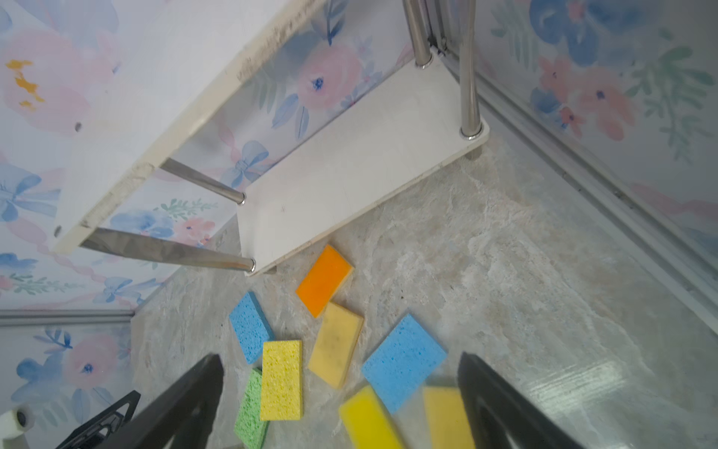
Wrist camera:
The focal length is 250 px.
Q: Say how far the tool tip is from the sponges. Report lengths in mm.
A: Around 336 mm
